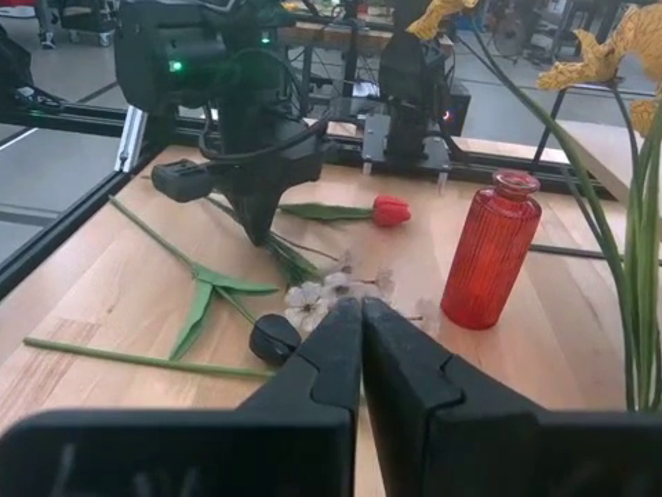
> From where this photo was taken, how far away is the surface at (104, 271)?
39.8 centimeters
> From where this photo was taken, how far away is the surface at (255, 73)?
35.1 centimeters
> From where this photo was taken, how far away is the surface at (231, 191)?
38.1 centimeters
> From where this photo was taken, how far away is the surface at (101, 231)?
45.0 centimeters
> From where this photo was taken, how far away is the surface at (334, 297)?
39.4 centimeters
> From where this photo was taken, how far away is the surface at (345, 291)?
40.5 centimeters
